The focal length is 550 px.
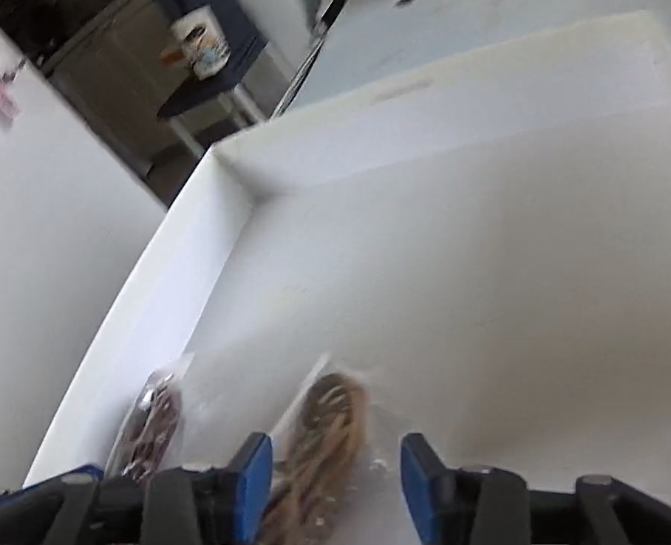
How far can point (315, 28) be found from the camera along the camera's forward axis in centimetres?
205.5

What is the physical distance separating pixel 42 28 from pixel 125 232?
2.179 metres

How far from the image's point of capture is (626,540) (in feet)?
0.221

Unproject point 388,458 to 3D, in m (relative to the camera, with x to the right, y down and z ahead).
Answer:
(0.018, 0.064, 0.180)

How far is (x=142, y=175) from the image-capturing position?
9.458 ft

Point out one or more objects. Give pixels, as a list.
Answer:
- dark cord bag (157, 419)
- tan cord bag (327, 425)

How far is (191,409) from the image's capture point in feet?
0.838

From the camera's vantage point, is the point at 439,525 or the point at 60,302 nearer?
the point at 439,525

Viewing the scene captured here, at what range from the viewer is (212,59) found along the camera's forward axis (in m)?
1.777

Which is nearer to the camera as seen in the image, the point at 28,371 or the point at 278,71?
the point at 28,371

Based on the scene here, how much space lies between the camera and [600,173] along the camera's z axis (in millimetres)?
216

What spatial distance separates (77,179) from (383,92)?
115.3 centimetres

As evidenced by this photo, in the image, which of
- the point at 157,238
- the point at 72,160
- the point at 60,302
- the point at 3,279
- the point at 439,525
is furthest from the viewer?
the point at 72,160

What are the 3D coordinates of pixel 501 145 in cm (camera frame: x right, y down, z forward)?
(8.3, -6.5, 26.4)

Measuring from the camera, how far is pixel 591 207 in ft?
0.680

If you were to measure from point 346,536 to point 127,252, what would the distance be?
127.3cm

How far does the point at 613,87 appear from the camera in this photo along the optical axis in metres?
0.225

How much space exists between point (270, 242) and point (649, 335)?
0.711 ft
